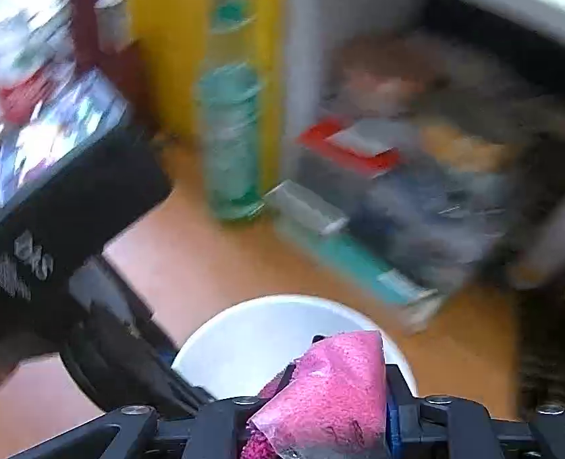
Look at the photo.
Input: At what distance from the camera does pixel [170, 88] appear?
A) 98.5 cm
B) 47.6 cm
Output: B
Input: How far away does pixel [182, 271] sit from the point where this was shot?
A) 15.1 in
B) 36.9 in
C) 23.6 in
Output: A
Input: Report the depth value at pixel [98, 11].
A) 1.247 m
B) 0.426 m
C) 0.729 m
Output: B
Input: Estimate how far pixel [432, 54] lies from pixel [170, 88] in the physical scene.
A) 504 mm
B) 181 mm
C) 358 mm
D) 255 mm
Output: D
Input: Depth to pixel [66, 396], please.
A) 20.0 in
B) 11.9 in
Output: B
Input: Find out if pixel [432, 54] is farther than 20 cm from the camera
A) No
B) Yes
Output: B
